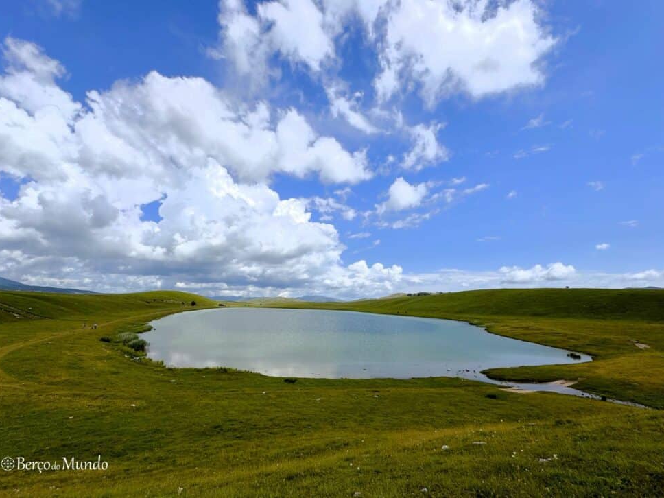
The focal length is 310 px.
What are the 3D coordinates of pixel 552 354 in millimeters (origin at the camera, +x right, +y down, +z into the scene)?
(45696, 21987, 66271)

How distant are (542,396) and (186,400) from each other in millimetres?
38767

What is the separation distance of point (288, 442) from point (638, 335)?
100m

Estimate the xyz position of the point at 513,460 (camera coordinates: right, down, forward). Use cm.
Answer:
(752, 882, 1322)

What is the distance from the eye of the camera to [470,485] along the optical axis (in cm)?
1136

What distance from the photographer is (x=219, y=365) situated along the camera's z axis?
49904 millimetres

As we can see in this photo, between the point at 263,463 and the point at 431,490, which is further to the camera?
the point at 263,463

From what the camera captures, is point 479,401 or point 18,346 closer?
point 479,401

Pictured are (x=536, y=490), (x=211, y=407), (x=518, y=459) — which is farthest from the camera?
(x=211, y=407)

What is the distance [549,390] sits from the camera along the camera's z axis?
40.6 m

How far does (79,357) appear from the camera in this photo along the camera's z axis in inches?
1838

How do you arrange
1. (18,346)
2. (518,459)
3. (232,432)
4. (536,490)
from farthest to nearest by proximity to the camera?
(18,346) → (232,432) → (518,459) → (536,490)

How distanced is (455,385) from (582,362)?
32.2m

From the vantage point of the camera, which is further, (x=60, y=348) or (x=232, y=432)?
(x=60, y=348)

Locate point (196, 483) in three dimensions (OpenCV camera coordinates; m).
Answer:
(-6.10, 10.56, 13.95)

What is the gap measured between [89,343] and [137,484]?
196ft

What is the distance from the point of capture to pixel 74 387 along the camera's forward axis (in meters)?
33.0

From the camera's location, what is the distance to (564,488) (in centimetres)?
1059

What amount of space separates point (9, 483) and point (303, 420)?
17.6 meters

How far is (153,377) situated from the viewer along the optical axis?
4011 centimetres

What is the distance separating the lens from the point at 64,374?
37.7m

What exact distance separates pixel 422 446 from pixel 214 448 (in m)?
12.9

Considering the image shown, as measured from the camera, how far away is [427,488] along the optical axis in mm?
11452
